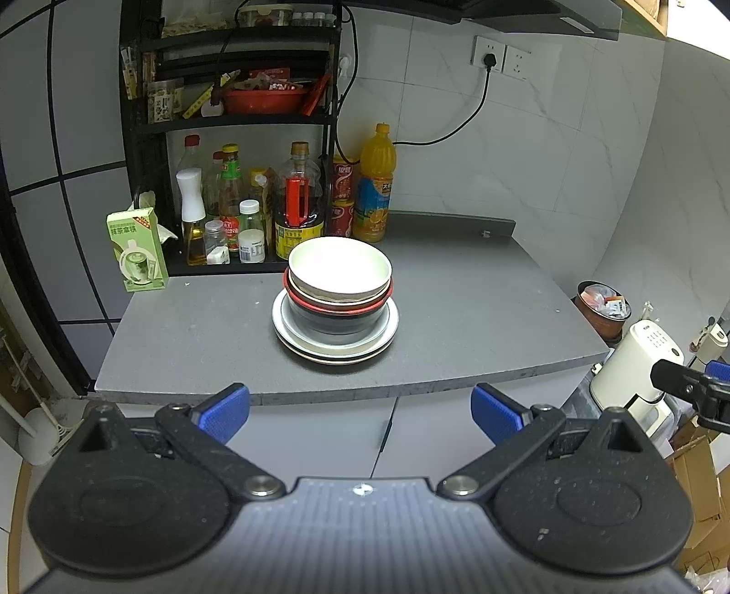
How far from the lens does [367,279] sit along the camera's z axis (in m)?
0.471

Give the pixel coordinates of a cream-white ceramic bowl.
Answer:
[340, 270]

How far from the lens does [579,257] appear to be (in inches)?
43.48

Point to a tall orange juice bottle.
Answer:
(377, 183)

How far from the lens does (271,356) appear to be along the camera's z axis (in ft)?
1.659

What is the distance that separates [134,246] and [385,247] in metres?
0.560

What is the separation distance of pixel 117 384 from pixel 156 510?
506 millimetres

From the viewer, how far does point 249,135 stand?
0.662 metres

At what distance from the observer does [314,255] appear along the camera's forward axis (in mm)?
500

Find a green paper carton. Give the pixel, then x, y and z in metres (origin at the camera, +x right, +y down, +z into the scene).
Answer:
(137, 249), at (-0.419, -0.103, 0.529)

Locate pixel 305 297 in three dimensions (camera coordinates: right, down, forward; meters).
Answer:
(-0.076, -0.009, 0.453)

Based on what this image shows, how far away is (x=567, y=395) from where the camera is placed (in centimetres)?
68.9

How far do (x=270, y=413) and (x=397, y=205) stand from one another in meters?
0.610

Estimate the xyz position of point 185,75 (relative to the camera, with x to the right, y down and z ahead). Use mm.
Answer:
(-373, -485, 522)

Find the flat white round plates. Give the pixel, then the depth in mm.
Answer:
(336,350), 483 mm

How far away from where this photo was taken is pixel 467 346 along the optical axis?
0.570 metres

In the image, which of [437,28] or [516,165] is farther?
[516,165]

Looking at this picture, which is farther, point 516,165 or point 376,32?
point 516,165

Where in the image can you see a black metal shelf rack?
[151, 137]

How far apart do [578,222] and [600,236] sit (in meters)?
0.170

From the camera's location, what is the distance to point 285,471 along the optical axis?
646mm

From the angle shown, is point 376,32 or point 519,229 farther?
point 519,229

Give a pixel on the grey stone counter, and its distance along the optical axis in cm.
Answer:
(456, 311), 64.2 cm
